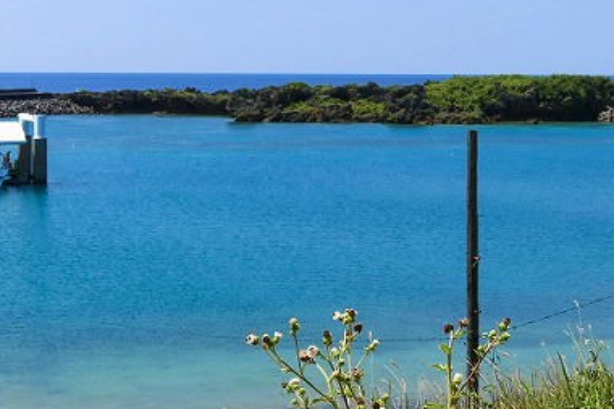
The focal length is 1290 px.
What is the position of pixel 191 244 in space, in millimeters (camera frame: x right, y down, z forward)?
(-4658, 1625, 52028)

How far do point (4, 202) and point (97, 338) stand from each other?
37.1 m

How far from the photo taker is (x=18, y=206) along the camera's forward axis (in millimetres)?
67291

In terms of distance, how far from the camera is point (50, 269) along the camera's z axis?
46.4 meters

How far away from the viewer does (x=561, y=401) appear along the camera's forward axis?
26.1 ft

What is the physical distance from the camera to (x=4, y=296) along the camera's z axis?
40.3 m

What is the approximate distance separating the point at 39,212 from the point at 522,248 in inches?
1021

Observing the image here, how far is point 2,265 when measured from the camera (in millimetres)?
47034

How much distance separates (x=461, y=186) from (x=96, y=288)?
38577mm

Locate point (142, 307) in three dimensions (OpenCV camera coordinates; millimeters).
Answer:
(-4773, 3006, 37580)

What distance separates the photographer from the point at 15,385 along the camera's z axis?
28.1 meters

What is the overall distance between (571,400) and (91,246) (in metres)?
45.5

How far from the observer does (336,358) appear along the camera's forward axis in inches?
161

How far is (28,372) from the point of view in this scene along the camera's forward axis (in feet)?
96.4

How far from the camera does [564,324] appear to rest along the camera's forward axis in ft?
113

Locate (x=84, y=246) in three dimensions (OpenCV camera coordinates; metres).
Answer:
(-9.02, 1.70, 52.35)
